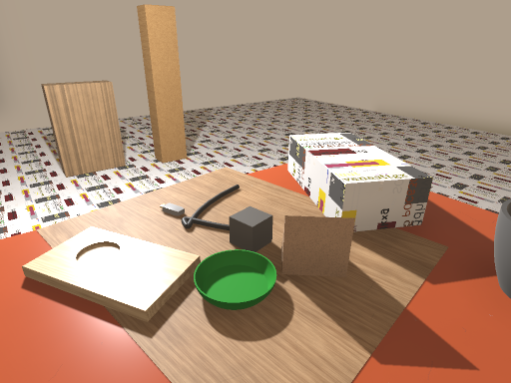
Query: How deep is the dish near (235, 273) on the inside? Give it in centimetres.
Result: 1.3 cm.
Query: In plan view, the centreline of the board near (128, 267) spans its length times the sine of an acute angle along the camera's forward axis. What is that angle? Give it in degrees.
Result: 23 deg.
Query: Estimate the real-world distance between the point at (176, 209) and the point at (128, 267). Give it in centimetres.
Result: 12.0 cm.
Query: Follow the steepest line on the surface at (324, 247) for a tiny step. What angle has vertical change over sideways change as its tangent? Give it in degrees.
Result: 90 deg.
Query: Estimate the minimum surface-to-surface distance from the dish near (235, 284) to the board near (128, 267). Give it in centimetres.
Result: 1.0 cm.
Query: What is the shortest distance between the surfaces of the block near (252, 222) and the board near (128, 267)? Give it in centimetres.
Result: 4.6 cm.
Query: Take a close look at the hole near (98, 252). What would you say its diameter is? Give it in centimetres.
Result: 3.9 cm.
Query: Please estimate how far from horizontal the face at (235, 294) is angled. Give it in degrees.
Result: 0 deg.
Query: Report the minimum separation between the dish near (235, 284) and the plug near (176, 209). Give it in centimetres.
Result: 11.3 cm.
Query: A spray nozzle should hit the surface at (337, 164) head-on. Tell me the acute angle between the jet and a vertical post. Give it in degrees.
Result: 0 deg.
